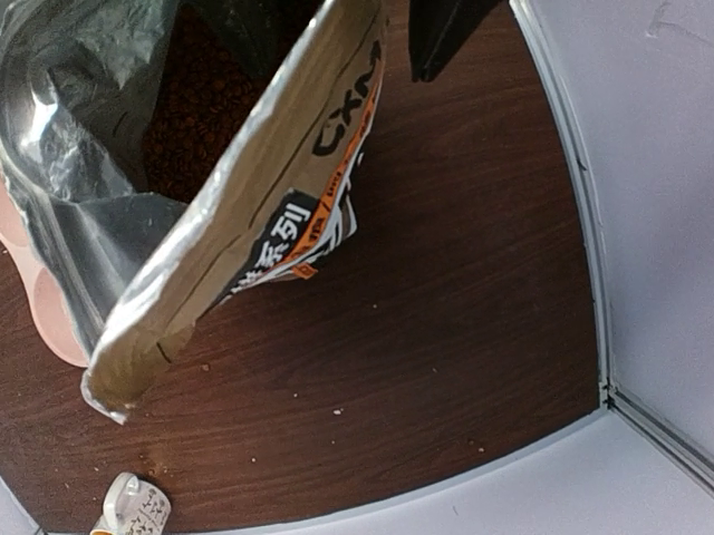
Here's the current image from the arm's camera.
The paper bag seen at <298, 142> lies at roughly 8.7 centimeters from the camera.
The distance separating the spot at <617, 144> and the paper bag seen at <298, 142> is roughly 43.8 centimeters.
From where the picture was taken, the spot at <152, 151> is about 25.5 centimeters away.
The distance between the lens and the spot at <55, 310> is 36.9 centimeters.
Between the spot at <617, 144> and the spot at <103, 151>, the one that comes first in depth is the spot at <103, 151>.
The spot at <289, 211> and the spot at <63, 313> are 44.8 centimeters apart.
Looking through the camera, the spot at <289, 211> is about 10.5 centimeters away.
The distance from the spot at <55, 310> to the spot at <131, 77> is 37.9 centimeters.
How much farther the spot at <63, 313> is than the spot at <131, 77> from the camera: 23.5 centimeters.
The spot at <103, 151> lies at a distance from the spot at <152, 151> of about 14.3 centimeters.
